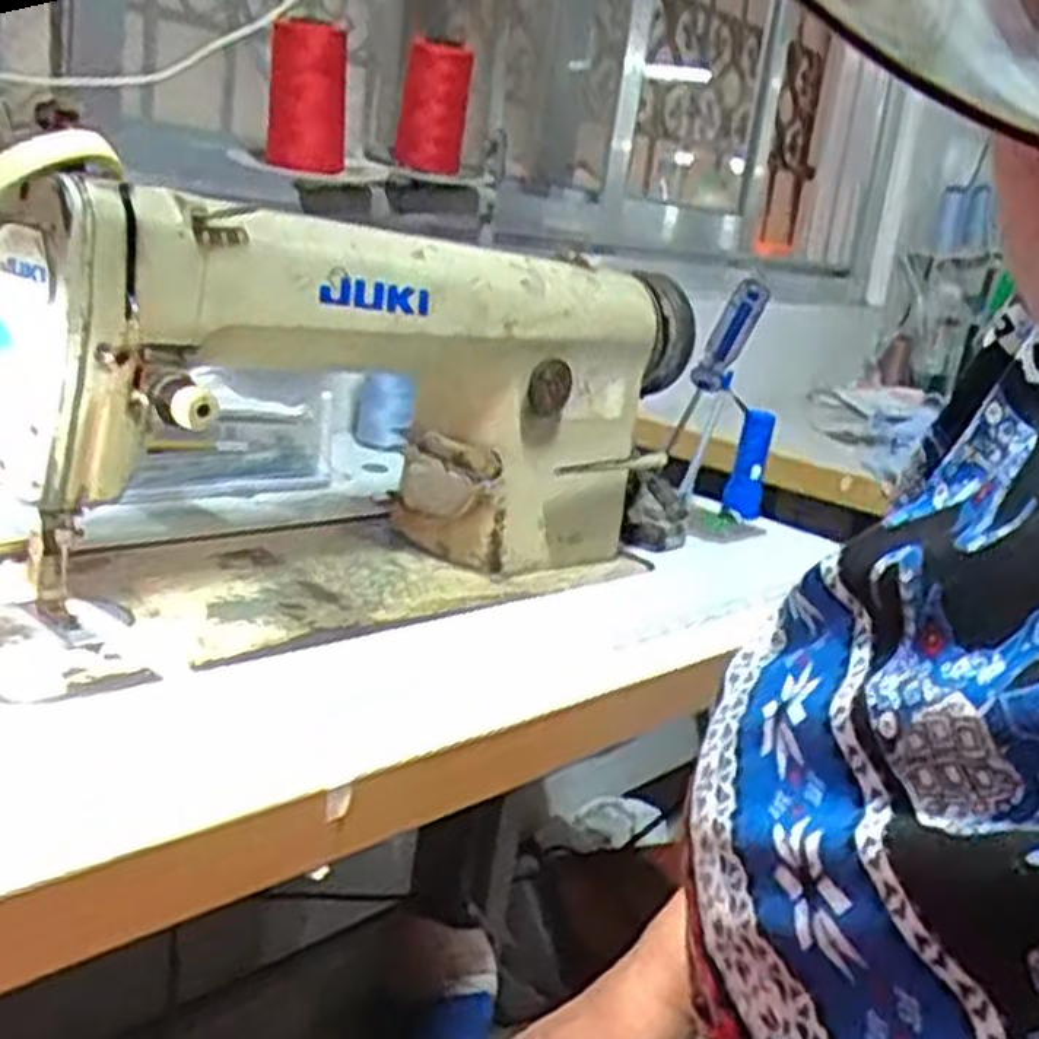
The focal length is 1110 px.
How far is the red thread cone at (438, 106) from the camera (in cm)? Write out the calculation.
Opposite edges: (445, 40), (424, 173)
Actual span ≈ 11.3 cm
Span in the image = sqrt((445 - 424)^2 + (173 - 40)^2) = 135 px
Depth = focal length * actual span / span in the image = 1110 * 11.3 / 135 = 92.9 cm
